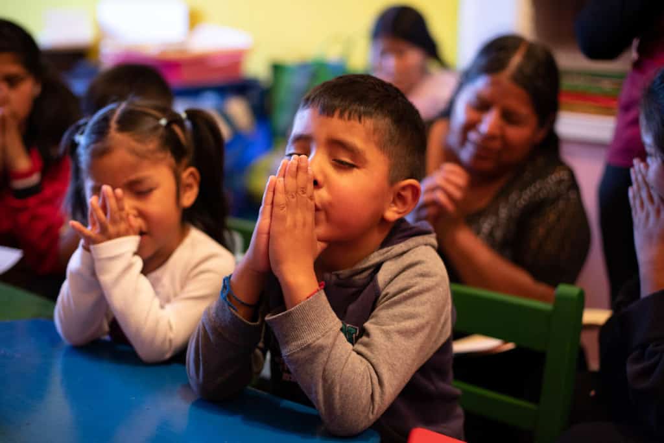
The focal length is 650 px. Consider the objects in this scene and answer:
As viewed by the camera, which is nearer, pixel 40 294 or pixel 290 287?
pixel 290 287

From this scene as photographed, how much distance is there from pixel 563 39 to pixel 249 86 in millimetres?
2034

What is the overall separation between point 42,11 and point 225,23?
4.01ft

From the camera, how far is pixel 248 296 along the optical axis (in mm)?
871

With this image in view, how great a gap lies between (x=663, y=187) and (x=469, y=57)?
4.43ft

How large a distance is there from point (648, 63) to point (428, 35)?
4.39ft

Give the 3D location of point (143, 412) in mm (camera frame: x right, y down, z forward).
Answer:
(-241, 244, 836)

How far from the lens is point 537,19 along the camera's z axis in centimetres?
217

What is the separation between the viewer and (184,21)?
3.92 m

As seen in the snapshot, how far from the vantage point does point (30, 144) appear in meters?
1.64

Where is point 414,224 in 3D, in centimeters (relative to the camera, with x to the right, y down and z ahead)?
(13, 0, 101)

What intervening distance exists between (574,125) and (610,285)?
29.3 inches

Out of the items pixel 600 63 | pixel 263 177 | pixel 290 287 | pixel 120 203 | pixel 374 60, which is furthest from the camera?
pixel 263 177

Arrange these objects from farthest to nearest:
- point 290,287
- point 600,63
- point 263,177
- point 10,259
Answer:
point 263,177, point 600,63, point 10,259, point 290,287

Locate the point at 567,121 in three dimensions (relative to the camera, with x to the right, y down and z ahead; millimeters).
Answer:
(766, -326, 2133)

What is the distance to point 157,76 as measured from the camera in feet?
5.45

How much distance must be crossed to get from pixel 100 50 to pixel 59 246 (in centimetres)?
288

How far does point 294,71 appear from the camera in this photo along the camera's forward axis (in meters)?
3.54

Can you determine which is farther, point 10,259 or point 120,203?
point 10,259

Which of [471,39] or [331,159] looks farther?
[471,39]

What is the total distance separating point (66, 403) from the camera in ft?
2.80

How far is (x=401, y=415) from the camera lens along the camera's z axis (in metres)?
0.93

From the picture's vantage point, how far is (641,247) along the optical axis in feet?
3.44
